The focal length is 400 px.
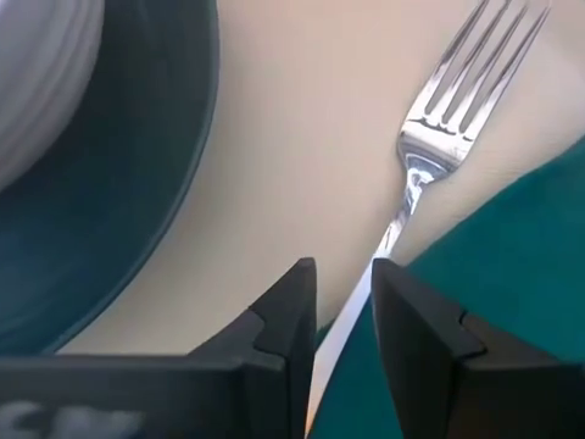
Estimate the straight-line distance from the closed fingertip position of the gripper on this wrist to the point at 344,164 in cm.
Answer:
4.8

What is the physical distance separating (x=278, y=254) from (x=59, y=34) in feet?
0.279

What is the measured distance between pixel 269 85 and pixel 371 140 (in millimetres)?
41

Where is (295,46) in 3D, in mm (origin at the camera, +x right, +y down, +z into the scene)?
(1, -63, 143)

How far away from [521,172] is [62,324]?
15.6 cm

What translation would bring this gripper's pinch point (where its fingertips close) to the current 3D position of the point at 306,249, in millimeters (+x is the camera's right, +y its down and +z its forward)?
(-8, -8, 26)

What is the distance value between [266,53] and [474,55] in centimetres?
7.9

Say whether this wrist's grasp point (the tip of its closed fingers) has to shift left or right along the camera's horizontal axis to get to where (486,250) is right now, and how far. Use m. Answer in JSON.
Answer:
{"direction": "right", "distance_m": 0.052}

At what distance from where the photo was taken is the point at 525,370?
0.146ft

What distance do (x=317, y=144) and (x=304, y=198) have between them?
2.0cm

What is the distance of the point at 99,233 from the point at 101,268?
0.033ft

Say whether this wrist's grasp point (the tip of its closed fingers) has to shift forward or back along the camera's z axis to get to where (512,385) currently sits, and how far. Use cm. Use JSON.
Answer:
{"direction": "back", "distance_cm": 6.2}

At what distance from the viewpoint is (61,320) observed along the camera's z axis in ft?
0.355

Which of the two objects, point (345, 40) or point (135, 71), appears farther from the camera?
point (345, 40)

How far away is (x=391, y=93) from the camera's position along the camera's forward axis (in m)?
0.142

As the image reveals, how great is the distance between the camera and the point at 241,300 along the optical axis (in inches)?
5.22

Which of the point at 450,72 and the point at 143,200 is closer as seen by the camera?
the point at 143,200

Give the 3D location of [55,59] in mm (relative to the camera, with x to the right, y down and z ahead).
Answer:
(-51, -34, 84)

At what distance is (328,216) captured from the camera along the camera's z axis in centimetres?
13.7

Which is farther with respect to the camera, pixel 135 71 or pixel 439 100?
pixel 439 100

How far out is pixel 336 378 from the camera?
0.397ft

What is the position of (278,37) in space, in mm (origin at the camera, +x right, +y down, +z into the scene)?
(-5, -67, 143)

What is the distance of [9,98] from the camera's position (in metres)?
0.077

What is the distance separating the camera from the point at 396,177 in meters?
0.139

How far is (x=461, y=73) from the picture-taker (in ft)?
0.476
